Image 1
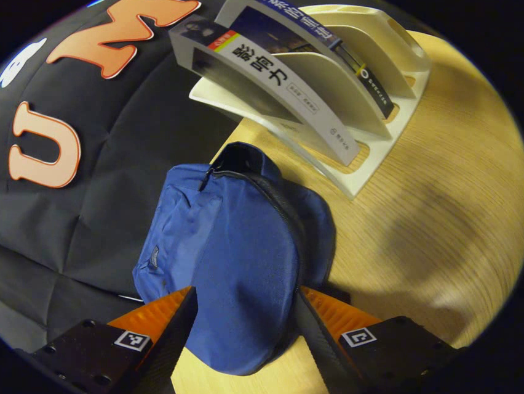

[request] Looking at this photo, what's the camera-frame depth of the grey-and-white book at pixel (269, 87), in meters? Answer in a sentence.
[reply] The camera sees the grey-and-white book at pixel (269, 87) at a depth of 0.145 metres.
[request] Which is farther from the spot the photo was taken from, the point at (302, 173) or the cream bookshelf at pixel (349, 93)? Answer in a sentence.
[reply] Between the point at (302, 173) and the cream bookshelf at pixel (349, 93), the one lying at greater depth is the point at (302, 173).
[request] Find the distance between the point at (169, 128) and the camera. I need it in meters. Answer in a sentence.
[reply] The distance between the lens and the point at (169, 128) is 0.479 metres.
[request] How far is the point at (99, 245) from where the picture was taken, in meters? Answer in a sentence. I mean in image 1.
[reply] The distance between the camera and the point at (99, 245) comes out to 0.531 metres.
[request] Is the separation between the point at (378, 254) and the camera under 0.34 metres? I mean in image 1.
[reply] Yes.
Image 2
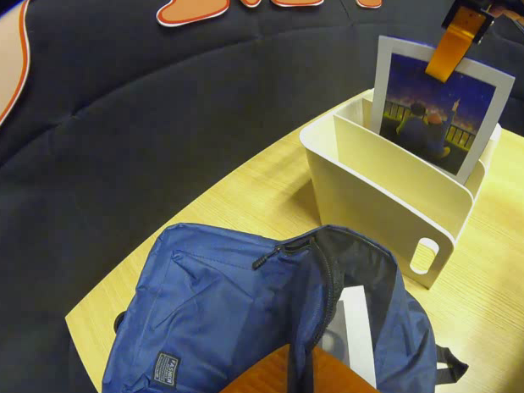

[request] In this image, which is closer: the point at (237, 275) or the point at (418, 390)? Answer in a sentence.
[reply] Comparing the point at (237, 275) and the point at (418, 390), the smaller distance from the camera belongs to the point at (418, 390).
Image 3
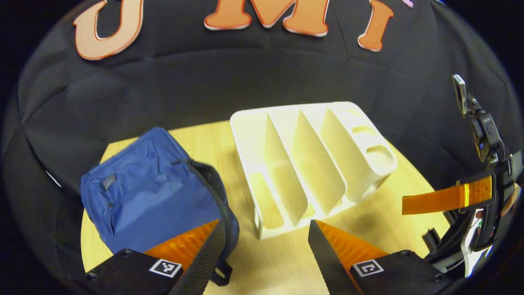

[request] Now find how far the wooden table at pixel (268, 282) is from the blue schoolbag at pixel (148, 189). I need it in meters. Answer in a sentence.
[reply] The Euclidean distance from the blue schoolbag at pixel (148, 189) to the wooden table at pixel (268, 282) measures 0.331 metres.
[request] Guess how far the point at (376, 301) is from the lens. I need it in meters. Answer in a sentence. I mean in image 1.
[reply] The point at (376, 301) has a depth from the camera of 0.129 metres.
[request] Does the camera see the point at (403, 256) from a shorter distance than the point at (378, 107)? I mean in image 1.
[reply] Yes.
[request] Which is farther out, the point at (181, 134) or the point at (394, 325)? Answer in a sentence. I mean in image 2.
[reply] When the point at (181, 134) and the point at (394, 325) are compared by camera distance, the farther is the point at (181, 134).
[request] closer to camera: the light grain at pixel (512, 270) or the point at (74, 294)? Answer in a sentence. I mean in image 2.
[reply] Of the light grain at pixel (512, 270) and the point at (74, 294), the one in front from the camera's view is the light grain at pixel (512, 270).
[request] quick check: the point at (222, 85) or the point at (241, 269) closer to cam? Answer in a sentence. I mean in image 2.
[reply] Out of the point at (222, 85) and the point at (241, 269), closest to the camera is the point at (241, 269).
